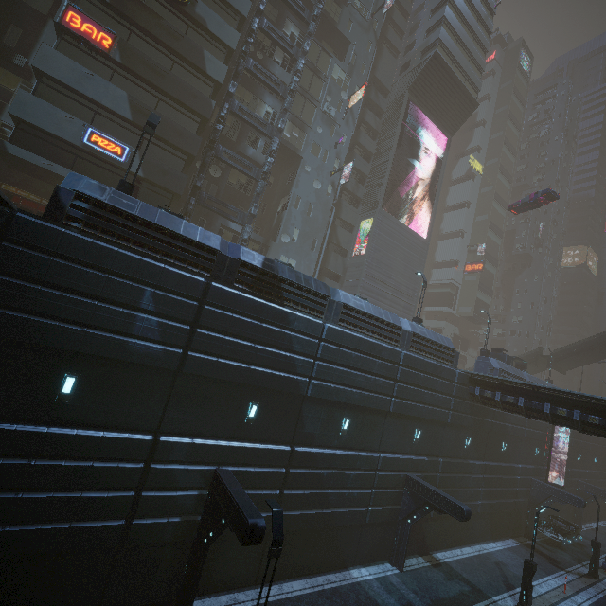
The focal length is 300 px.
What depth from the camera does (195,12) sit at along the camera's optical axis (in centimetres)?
2086

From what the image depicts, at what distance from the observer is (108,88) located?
1819 cm

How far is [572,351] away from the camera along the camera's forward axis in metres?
37.3

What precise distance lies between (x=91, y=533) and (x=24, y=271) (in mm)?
8623

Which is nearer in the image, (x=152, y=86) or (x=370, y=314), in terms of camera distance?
(x=370, y=314)

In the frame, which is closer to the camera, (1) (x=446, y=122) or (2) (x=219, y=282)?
(2) (x=219, y=282)

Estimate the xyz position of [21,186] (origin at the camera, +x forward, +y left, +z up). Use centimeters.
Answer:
(1834, 1705, 708)

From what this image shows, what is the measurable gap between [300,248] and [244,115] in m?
11.7

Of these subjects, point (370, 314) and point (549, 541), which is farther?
point (549, 541)

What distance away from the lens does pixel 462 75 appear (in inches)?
1417

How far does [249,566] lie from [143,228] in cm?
1467

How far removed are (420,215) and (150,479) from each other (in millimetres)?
39600

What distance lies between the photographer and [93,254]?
32.4ft

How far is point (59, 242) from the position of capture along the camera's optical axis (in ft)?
30.9

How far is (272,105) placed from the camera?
2736cm

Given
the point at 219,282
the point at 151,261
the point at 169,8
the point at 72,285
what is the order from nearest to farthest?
the point at 72,285 < the point at 151,261 < the point at 219,282 < the point at 169,8

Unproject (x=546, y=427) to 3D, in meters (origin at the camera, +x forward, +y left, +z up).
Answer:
(29.14, -23.45, -11.97)

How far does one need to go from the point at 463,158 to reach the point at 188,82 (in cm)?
5828

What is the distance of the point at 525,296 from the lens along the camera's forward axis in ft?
205

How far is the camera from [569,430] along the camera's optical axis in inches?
1271

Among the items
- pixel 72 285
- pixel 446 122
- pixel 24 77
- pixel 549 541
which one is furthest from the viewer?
pixel 446 122

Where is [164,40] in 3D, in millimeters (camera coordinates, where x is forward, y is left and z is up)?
(19812, 9070, 17181)

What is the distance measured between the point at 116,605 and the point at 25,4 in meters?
31.5
